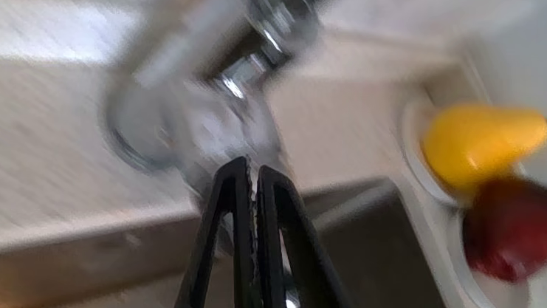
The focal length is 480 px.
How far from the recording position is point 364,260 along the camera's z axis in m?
0.48

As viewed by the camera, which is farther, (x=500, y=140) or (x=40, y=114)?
(x=500, y=140)

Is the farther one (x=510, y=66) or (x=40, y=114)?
(x=510, y=66)

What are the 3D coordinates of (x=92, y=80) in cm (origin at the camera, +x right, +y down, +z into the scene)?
(-9.8, -4.0, 25.2)

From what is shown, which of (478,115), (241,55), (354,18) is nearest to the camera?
(241,55)

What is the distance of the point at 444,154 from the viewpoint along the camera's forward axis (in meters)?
0.46

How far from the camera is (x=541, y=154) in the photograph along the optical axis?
0.50 meters

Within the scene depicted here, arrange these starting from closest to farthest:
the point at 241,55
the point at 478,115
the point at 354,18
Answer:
1. the point at 241,55
2. the point at 354,18
3. the point at 478,115

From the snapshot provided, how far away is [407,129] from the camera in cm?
48.1

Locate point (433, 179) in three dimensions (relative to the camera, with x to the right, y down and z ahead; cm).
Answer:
(14.3, 2.4, 46.3)

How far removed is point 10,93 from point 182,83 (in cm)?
8.7

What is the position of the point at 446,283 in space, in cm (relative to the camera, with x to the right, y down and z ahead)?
(14.8, 11.2, 43.2)

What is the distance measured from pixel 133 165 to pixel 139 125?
24 mm

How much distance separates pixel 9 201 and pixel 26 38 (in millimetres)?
78

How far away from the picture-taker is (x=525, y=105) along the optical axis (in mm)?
512

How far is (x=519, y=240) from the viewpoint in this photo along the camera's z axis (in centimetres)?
41.9

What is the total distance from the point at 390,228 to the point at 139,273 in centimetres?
23.7

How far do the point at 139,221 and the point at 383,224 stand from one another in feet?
0.94

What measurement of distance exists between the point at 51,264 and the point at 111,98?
10.6cm

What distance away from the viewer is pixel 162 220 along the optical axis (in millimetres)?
259

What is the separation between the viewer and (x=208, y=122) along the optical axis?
19.9cm

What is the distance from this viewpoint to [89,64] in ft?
0.83
